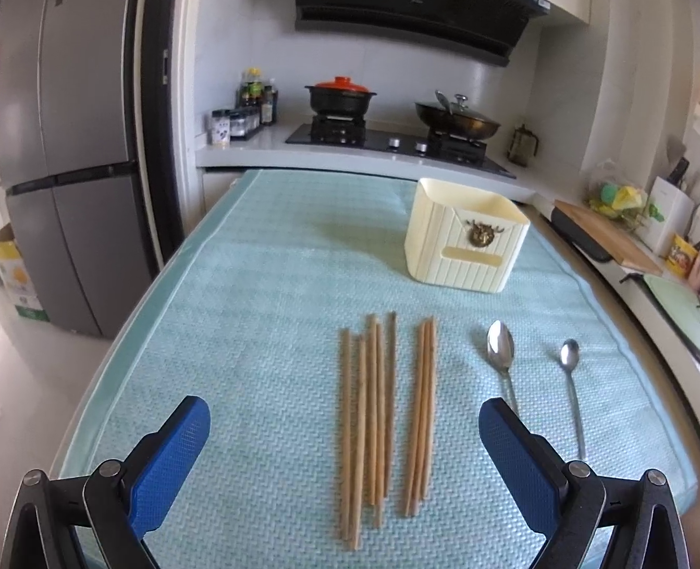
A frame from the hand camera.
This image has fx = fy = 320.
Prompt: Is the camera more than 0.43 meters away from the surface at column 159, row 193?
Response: yes

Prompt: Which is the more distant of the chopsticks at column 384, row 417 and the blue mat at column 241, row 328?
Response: blue mat

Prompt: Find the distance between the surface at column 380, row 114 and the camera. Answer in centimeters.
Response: 124.8

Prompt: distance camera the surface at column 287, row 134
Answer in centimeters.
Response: 100.3

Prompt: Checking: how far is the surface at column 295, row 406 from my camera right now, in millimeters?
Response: 279

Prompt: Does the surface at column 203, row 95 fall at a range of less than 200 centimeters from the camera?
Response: yes

